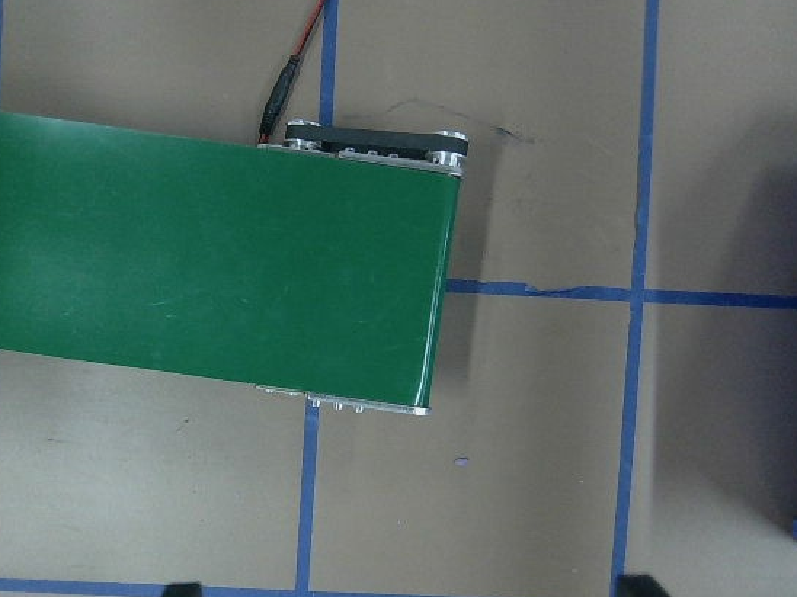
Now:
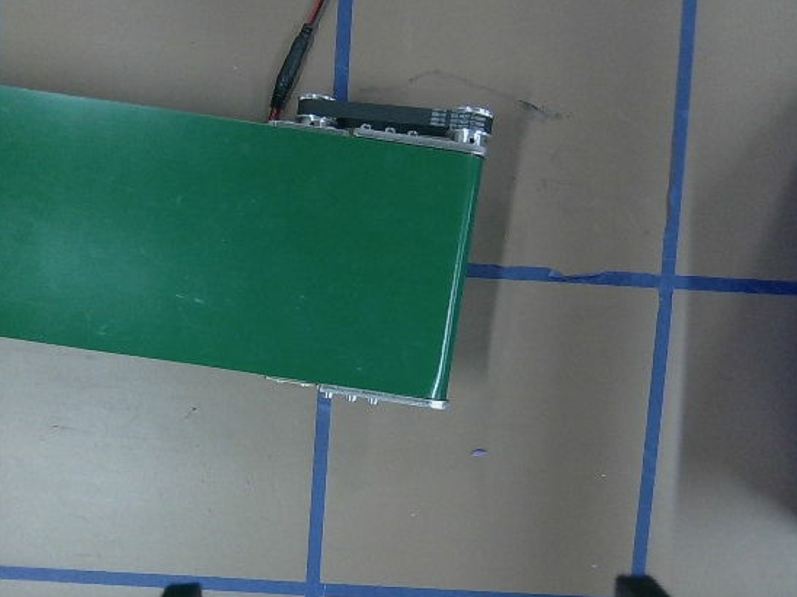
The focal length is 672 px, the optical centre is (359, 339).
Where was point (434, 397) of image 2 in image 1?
[417, 404]
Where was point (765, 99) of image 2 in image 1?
[724, 124]
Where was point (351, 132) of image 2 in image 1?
[336, 155]
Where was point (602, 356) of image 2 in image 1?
[578, 367]
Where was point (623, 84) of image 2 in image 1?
[591, 111]
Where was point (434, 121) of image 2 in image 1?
[413, 144]
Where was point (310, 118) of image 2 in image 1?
[297, 142]
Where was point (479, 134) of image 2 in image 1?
[455, 156]
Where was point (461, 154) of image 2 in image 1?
[440, 175]
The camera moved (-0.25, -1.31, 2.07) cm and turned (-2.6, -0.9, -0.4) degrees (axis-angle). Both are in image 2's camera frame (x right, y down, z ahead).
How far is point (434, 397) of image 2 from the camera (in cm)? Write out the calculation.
In image 1: (417, 404)
Lens distortion: small
With the camera's turn undone = (417, 404) rotated by (2.6, 0.9, 0.4) degrees = (427, 374)
Shift in y = 374 − 397 = -23 px
Pixels from centre = 374 − 339 = 35 px
Depth = (focal length × move down − pixels from centre × move ahead) / shift = (672 × (-1.31) − 35 × 2.07) / (-23) = (-880.32 − 72.45) / (-23) = -952.77 / (-23) = 41.4 cm
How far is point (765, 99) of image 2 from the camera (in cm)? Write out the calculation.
In image 1: (724, 124)
Lens distortion: small
With the camera's turn undone = (724, 124) rotated by (2.6, 0.9, 0.4) degrees = (745, 90)
Shift in x = 745 − 765 = -20 px
Pixels from centre = 745 − 359 = 386 px
Depth = (focal length × move right − pixels from centre × move ahead) / shift = (672 × (-0.25) − 386 × 2.07) / (-20) = (-168 − 799.02) / (-20) = -967.02 / (-20) = 48.4 cm
